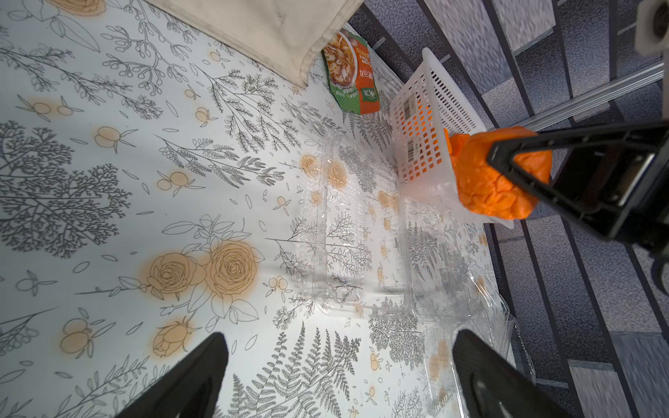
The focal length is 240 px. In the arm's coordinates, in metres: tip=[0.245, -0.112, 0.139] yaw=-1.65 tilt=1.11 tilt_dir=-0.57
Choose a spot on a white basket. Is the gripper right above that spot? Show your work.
White basket: at (426, 173)
Spot straight below the gripper: (224, 334)
Offset right in the picture ≈ 0.226 m
Offset up in the picture ≈ 0.198 m
Picture right, in the arm's axes = (cos(yaw), sin(yaw)) = (cos(-1.65), sin(-1.65)) = (-0.079, -0.997)
Picture up, in the arm's axes = (-sin(yaw), cos(yaw)) = (0.997, -0.079)
Move = offset right × picture right + offset up × picture up = 0.226 × (-0.079, -0.997) + 0.198 × (0.997, -0.079) = (0.180, -0.241) m
Target = tip + move = (0.245, -0.112) + (0.180, -0.241) = (0.425, -0.353) m
Length of the move = √(0.180² + (-0.241)²) = 0.301 m
Lined up (within 0.02 m)? 0.301 ≥ 0.02, so no
